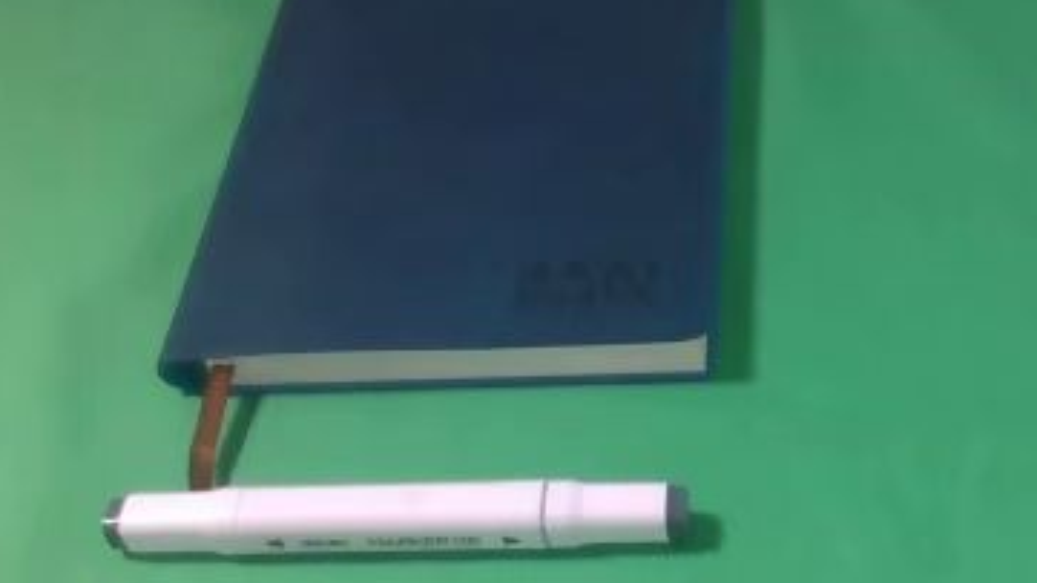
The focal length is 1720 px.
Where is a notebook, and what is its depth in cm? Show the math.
Position in the image: (469, 190)
Edge pixels: (230, 154), (723, 139)
Span in pixels = √((723 − 230)² + (154 − 139)²) = 493 px
Physical span ≈ 15.8 cm
Distance from the camera = focal length × physical span / span in pixels = 1720 × 15.8 / 493 = 55.1 cm
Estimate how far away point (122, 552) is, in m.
0.466
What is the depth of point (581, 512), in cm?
43.9
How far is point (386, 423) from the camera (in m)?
0.491
